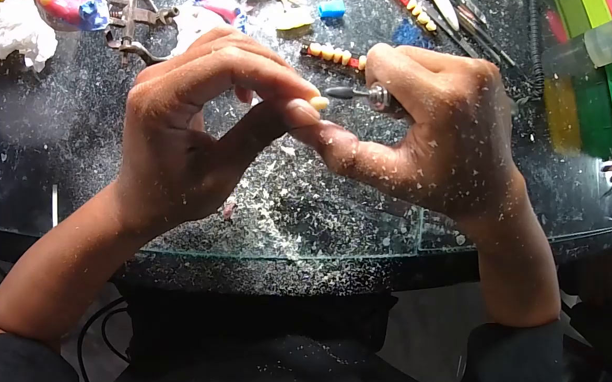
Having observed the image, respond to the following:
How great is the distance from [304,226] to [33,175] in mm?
247

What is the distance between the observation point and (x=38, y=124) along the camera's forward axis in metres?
0.209

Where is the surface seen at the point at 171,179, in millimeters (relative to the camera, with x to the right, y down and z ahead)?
(-60, -5, 135)

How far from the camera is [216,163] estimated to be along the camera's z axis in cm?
13.9

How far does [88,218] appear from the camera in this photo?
0.160 metres

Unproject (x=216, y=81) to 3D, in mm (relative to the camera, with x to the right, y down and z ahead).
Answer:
(-35, -44, 120)

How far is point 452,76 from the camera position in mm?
131

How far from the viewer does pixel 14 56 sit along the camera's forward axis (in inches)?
7.78

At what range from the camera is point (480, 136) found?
13.6 centimetres

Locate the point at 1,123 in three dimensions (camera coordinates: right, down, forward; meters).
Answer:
(-0.289, -0.064, 0.200)

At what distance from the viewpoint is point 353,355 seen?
11.10 inches

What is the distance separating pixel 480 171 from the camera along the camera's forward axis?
0.477ft

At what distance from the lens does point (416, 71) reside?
0.134 metres

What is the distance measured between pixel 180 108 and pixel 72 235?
0.388 feet

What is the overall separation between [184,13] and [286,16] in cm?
8.8
